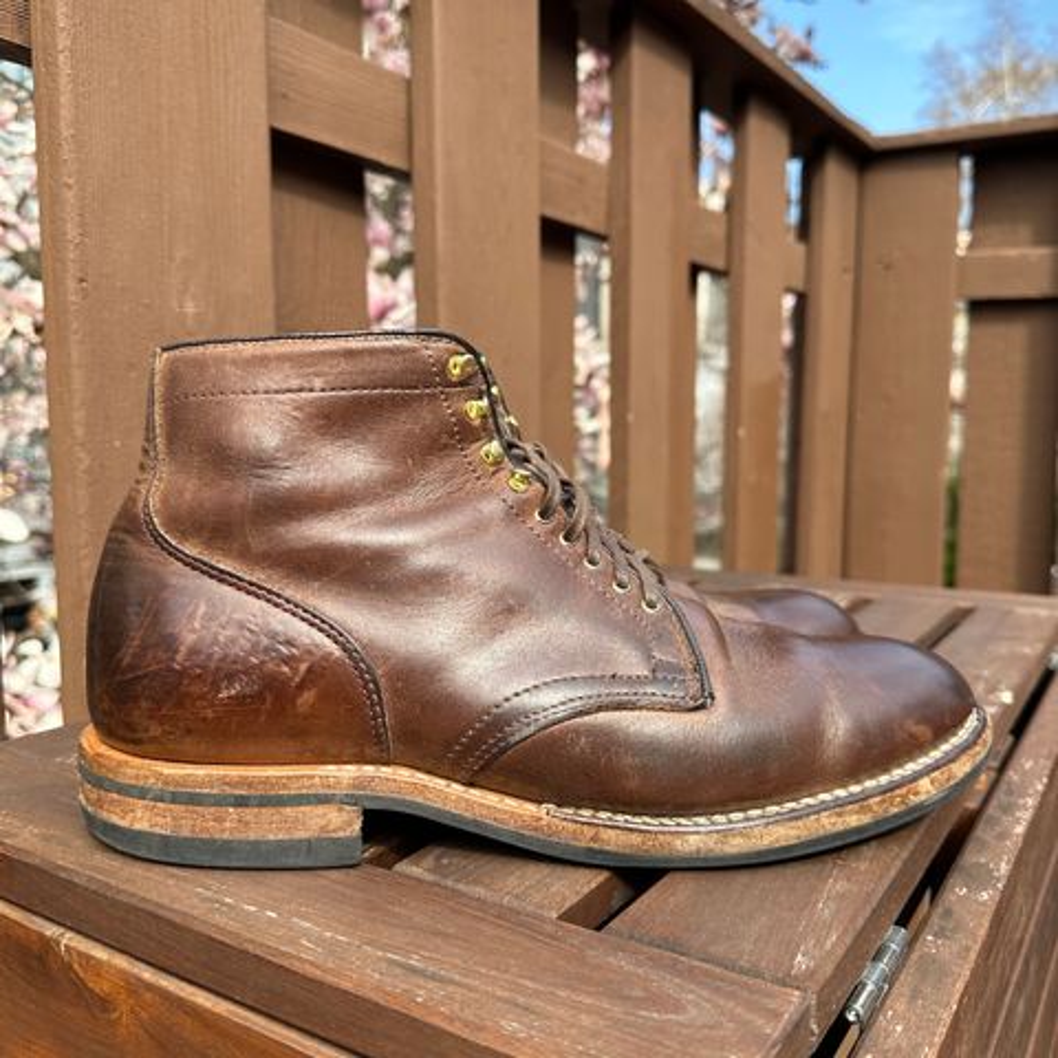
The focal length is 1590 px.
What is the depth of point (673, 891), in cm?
52.1
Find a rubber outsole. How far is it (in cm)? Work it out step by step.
Position in the image: (549, 829)
Edges: (87, 810), (973, 776)
Size in the image = √((973 − 87)² + (810 − 776)²) = 887 px
Real size ≈ 29.6 cm
Distance = focal length × real size ÷ size in the image = 1590 × 29.6 ÷ 887 = 53.1 cm
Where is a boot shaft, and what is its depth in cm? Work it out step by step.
Position in the image: (353, 565)
Edges: (128, 499), (697, 666)
Size in the image = √((697 − 128)² + (666 − 499)²) = 593 px
Real size ≈ 20.0 cm
Distance = focal length × real size ÷ size in the image = 1590 × 20.0 ÷ 593 = 53.6 cm
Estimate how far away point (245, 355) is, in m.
0.536
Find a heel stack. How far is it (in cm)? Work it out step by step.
Position in the image: (217, 812)
Edges: (80, 792), (360, 829)
Size in the image = √((360 − 80)² + (829 − 792)²) = 282 px
Real size ≈ 9.3 cm
Distance = focal length × real size ÷ size in the image = 1590 × 9.3 ÷ 282 = 52.4 cm
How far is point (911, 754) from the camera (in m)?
0.556
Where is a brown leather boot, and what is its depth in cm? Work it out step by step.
Position in the image: (452, 644)
Edges: (109, 545), (962, 783)
Size in the image = √((962 − 109)² + (783 − 545)²) = 886 px
Real size ≈ 29.9 cm
Distance = focal length × real size ÷ size in the image = 1590 × 29.9 ÷ 886 = 53.7 cm
